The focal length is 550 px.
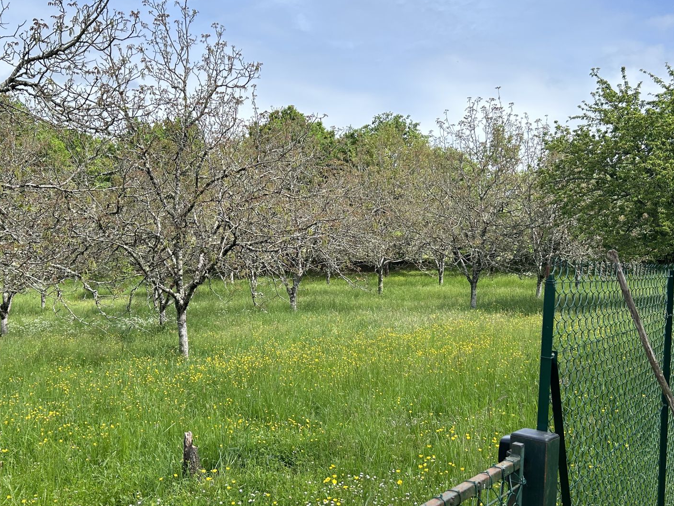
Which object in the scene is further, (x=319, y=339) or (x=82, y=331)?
(x=82, y=331)

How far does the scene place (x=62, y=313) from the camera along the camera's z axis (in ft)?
61.0

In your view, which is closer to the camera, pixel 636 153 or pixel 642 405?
pixel 642 405

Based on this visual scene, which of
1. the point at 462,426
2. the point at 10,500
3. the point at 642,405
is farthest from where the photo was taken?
the point at 462,426

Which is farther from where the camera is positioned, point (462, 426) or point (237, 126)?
point (237, 126)

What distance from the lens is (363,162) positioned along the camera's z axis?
3817 cm

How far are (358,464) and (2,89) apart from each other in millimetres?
4814

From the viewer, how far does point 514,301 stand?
20.8 metres

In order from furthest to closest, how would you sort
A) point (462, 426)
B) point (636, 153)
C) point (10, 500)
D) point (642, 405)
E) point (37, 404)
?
point (636, 153), point (37, 404), point (462, 426), point (10, 500), point (642, 405)

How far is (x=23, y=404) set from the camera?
7.13 metres

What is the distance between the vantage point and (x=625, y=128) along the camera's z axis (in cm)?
1998

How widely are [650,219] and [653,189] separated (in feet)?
3.86

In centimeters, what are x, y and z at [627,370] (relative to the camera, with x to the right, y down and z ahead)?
(177, 72, 348)

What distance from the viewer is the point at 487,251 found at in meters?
22.1

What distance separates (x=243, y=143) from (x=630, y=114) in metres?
14.5

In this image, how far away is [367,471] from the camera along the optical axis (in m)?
5.00

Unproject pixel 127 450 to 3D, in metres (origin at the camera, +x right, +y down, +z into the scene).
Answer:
(-2.24, 2.11, 5.58)

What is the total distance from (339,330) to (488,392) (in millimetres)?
6198

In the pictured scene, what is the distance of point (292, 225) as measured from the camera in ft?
37.3

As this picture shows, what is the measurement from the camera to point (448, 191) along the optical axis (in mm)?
24488

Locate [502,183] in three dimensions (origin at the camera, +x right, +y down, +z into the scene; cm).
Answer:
(681, -286, 2352)

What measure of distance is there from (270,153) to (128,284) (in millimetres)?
5785

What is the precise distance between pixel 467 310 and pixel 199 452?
13.3 meters
